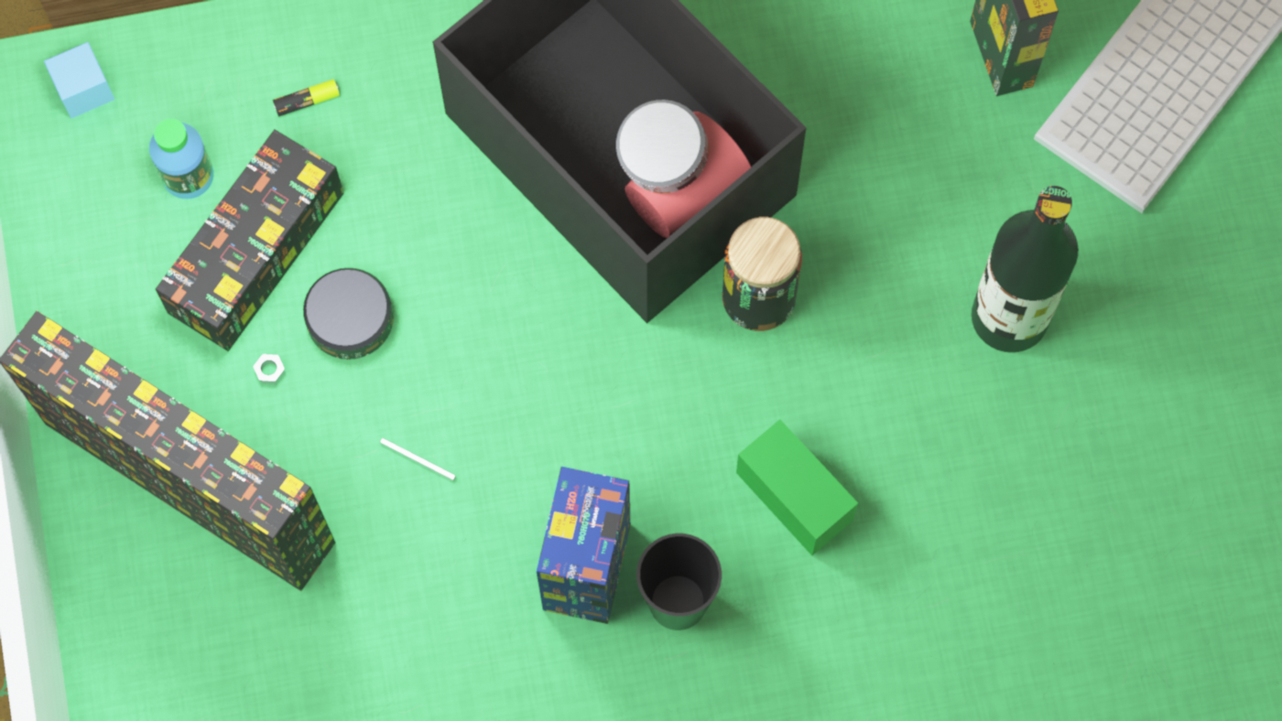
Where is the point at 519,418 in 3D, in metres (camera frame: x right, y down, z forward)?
(-0.117, 0.056, 2.565)

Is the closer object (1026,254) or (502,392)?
(1026,254)

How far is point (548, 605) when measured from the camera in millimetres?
2479

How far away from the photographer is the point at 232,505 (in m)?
2.332

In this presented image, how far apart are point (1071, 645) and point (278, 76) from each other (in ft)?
3.159

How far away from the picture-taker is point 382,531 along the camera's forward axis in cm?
253.0

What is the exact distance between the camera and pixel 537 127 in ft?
8.717

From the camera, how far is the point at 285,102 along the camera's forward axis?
8.693 ft

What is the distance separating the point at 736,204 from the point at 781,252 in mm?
68

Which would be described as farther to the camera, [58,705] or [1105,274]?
[1105,274]

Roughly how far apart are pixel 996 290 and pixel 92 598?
89.4 cm

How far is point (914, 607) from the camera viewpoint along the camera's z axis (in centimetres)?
250.6

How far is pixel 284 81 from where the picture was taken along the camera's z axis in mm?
2676

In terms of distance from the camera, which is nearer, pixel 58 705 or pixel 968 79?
pixel 58 705

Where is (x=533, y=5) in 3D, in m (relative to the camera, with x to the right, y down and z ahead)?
(-0.105, -0.347, 2.600)

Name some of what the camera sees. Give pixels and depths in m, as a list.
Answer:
- keyboard (1157, 91): 2.653 m
- box (1013, 39): 2.544 m

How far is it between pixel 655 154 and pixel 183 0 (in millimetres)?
1136

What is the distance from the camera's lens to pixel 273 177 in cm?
256.6
